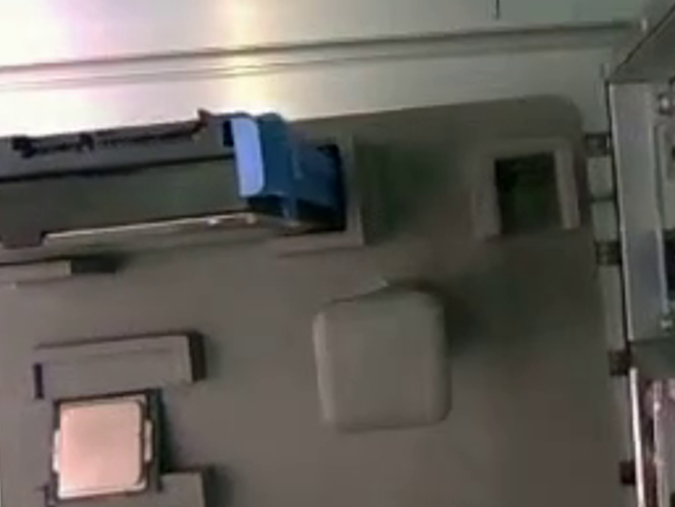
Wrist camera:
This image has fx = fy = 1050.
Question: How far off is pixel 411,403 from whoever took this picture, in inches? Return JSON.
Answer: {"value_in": 9.2}

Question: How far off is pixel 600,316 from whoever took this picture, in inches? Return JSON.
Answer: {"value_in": 14.4}

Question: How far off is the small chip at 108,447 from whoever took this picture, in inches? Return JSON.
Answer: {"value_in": 14.7}

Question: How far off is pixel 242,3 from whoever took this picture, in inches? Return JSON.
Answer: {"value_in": 15.1}

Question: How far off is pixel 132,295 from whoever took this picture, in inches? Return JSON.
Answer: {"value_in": 15.0}

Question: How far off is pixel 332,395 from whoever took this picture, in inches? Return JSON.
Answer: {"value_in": 9.3}

